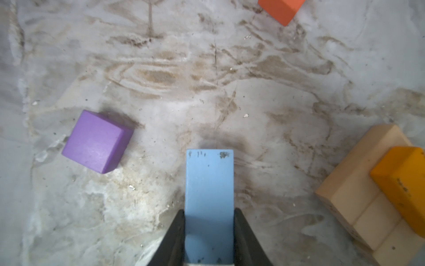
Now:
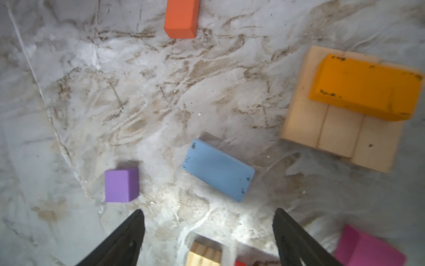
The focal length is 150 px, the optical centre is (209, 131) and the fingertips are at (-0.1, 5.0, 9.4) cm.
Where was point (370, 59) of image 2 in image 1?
out of view
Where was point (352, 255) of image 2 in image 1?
out of view
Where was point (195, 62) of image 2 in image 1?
[271, 54]
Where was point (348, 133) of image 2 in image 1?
[383, 227]
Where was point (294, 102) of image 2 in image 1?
[353, 168]
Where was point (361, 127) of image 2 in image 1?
[394, 227]
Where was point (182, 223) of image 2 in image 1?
[160, 231]
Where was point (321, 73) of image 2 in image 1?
[403, 160]
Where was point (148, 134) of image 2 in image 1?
[170, 97]
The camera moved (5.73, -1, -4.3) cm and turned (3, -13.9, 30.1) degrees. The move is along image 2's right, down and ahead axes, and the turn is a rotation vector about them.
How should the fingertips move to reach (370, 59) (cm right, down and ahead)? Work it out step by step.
Match in image 1: out of view, so can't triangulate
Estimated depth ≈ 11.4 cm
Right of the camera ≈ 12.4 cm
Down from the camera ≈ -5.1 cm
From the fingertips = (right, down, depth) - fingertips = (12.4, -5.1, 11.4) - (-0.1, 5.0, 9.4) = (12.5, -10.1, 2.0) cm
Between the fingers? no
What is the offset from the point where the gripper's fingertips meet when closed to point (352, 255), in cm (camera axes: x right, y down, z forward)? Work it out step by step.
Match in image 1: out of view, so can't triangulate
Estimated depth ≈ 10.9 cm
Right of the camera ≈ 10.5 cm
Down from the camera ≈ 8.5 cm
From the fingertips = (right, down, depth) - fingertips = (10.5, 8.5, 10.9) - (-0.1, 5.0, 9.4) = (10.6, 3.5, 1.5) cm
Between the fingers? no
